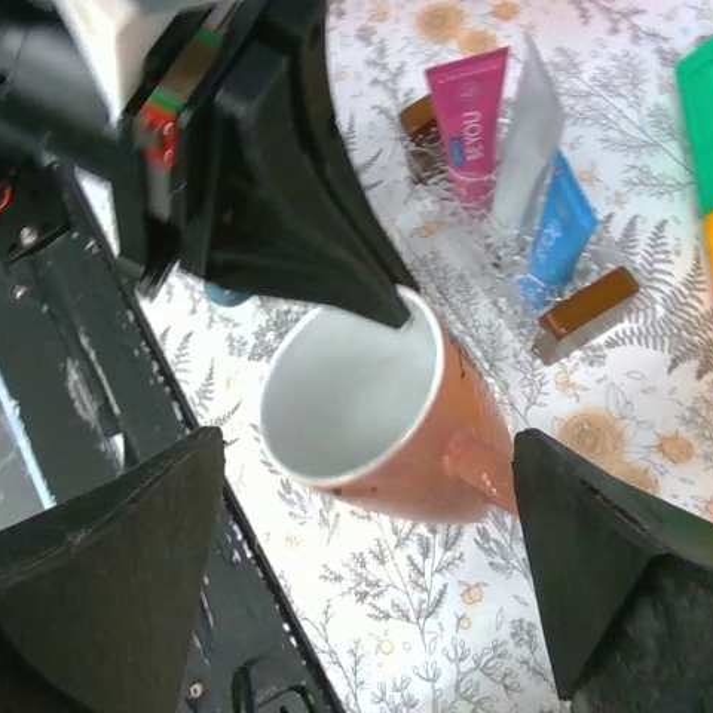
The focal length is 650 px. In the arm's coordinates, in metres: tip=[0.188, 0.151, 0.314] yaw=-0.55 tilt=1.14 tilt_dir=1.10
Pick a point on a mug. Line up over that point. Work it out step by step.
Mug: at (372, 427)
Where the gripper would land: (403, 469)
Error right in the image ~ -0.020 m
Error up in the image ~ 0.024 m
Image right, in the arm's axes = (cos(yaw), sin(yaw)) = (cos(-0.55), sin(-0.55)) = (0.853, -0.523)
Image up, in the arm's axes = (-sin(yaw), cos(yaw)) = (0.523, 0.853)
Move = error right * image right + error up * image up = -0.020 * (0.853, -0.523) + 0.024 * (0.523, 0.853) = (-0.005, 0.031) m
Goal = tip + move = (0.188, 0.151) + (-0.005, 0.031) = (0.183, 0.182) m
Length of the move = sqrt((-0.005)**2 + 0.031**2) = 0.031 m
Lined up to begin with (within 0.02 m)? 0.031 >= 0.02, so no
